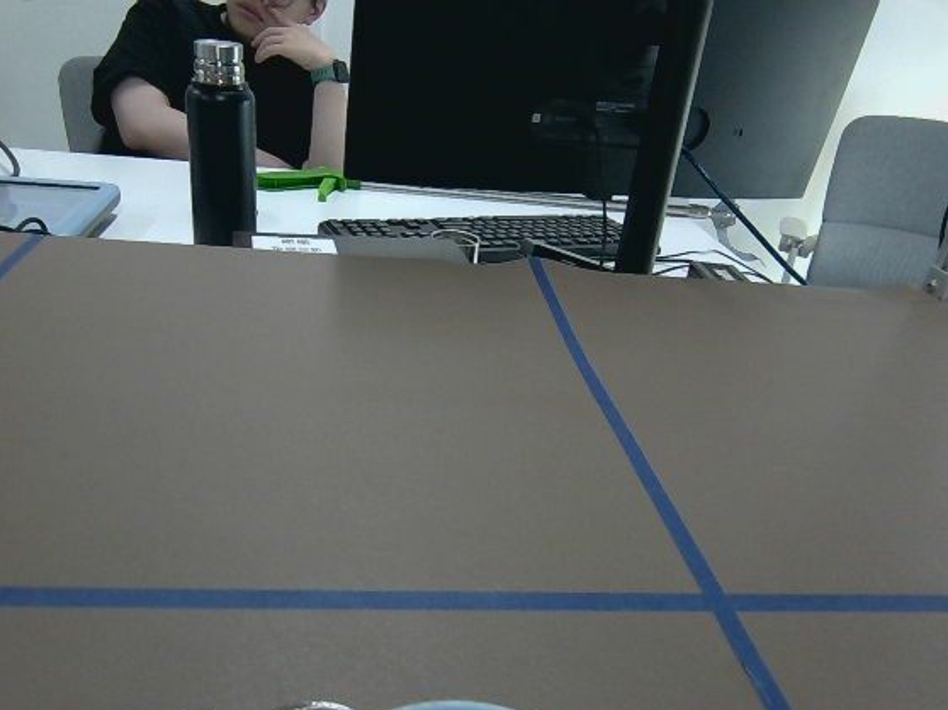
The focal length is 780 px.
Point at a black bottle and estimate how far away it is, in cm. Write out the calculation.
Position in the image: (220, 102)
Edge pixels: (191, 143), (255, 140)
Size in pixels = √((255 - 191)² + (143 - 140)²) = 64 px
Actual size ≈ 6.6 cm
Depth = focal length · actual size / size in pixels = 780 · 6.6 / 64 = 80.4 cm
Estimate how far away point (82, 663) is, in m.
0.27
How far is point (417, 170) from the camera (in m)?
0.73
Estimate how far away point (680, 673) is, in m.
0.29
